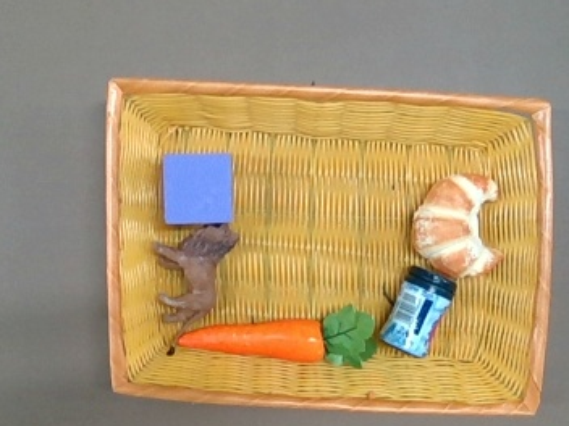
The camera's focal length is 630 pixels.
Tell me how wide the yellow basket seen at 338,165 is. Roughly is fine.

about 394 millimetres

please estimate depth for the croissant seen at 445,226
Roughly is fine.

about 570 millimetres

